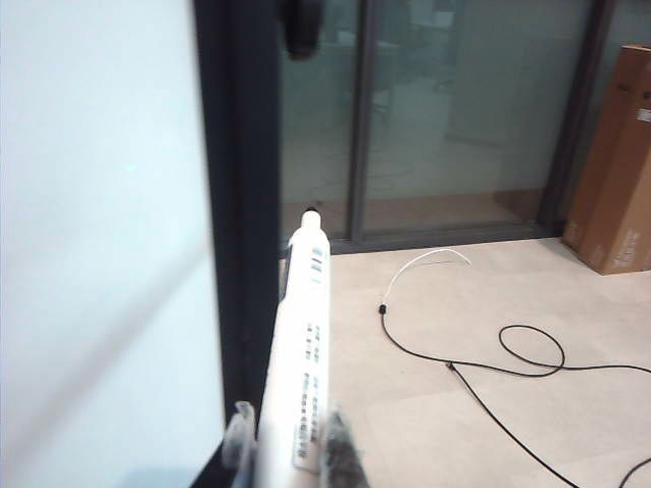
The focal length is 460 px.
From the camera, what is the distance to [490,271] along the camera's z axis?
218.4cm

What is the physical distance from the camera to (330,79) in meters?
1.850

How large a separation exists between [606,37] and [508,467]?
5.841 feet

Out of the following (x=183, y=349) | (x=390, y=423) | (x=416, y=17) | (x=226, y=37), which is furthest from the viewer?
(x=416, y=17)

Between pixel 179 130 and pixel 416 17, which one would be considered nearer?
pixel 179 130

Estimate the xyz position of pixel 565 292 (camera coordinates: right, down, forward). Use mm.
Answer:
(1059, 214, 2044)

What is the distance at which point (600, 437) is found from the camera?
1.344 m

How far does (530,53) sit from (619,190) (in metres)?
0.710

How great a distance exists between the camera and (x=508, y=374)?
1.567 metres

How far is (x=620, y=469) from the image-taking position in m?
1.248

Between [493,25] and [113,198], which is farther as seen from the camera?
[493,25]

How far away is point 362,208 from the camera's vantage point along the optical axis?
2.154 m

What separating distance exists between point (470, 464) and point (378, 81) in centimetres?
142.9

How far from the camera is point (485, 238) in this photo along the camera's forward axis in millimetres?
2417

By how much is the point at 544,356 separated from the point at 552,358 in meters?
0.029

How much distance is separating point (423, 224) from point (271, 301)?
2.122 metres

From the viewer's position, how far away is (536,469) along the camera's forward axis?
4.089 ft

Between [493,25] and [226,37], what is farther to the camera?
[493,25]

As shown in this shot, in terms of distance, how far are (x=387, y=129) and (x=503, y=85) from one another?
1.814 feet

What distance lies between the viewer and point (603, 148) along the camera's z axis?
6.781 feet

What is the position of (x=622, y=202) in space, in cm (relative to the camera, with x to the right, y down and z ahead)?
(128.6, -17.9, 200.0)

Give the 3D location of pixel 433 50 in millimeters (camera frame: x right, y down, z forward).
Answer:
(440, -791, 1899)

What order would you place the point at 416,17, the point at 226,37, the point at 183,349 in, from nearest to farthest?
1. the point at 226,37
2. the point at 183,349
3. the point at 416,17
